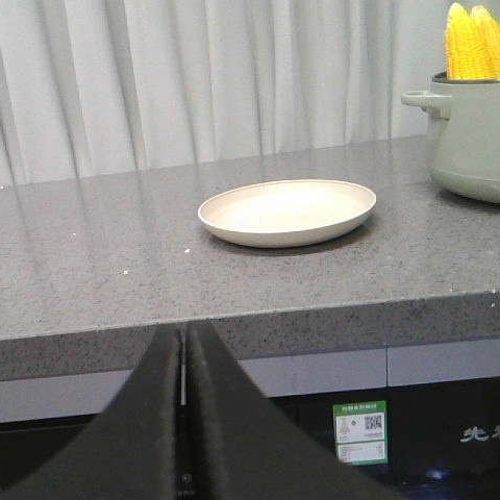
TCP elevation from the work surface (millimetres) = 134
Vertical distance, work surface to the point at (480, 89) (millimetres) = 129
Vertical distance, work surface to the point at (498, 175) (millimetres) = 46
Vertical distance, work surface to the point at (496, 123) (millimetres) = 97
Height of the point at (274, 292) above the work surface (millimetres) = 0
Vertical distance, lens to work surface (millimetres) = 200
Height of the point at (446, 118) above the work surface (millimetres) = 98
